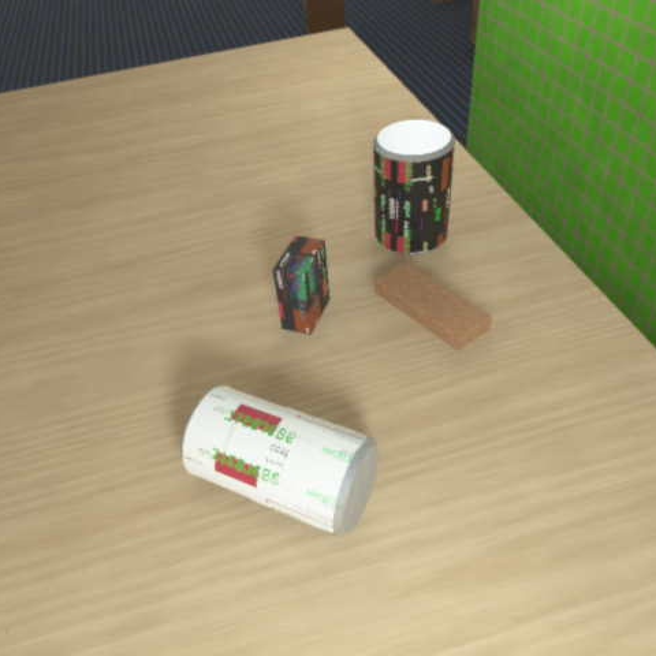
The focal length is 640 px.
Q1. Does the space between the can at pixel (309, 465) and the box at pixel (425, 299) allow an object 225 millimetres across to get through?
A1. no

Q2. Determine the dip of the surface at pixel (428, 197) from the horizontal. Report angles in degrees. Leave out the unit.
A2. 90

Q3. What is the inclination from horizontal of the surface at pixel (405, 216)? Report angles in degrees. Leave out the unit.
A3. 90

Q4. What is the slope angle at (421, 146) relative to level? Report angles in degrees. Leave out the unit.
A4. 1

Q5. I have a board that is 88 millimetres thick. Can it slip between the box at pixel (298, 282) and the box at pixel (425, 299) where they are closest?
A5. no

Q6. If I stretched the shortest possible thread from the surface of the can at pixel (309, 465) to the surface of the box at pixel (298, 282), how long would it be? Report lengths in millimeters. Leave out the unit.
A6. 109

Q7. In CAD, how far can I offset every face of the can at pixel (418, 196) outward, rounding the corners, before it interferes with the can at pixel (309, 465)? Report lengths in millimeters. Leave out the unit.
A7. 243

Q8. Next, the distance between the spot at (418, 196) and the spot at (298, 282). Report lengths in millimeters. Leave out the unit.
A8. 149

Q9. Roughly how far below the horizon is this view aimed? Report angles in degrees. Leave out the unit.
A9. 43

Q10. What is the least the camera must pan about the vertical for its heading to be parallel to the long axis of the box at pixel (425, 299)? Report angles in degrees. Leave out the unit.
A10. 35

